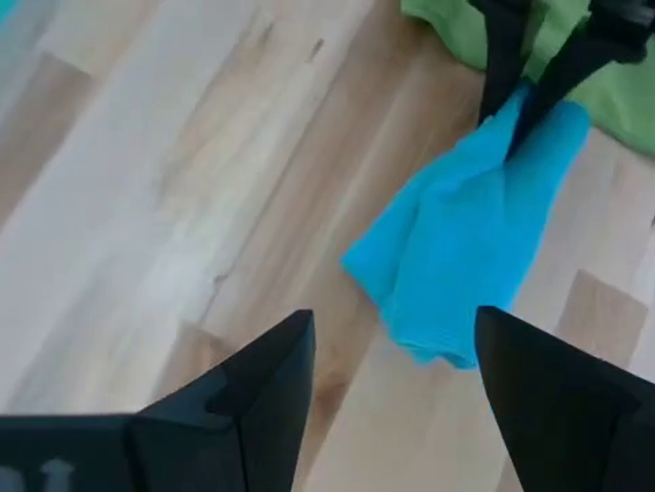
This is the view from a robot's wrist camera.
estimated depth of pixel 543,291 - 0.231 m
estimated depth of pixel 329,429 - 0.206 m
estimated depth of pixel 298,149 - 0.229 m
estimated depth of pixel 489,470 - 0.211 m
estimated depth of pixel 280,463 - 0.075 m
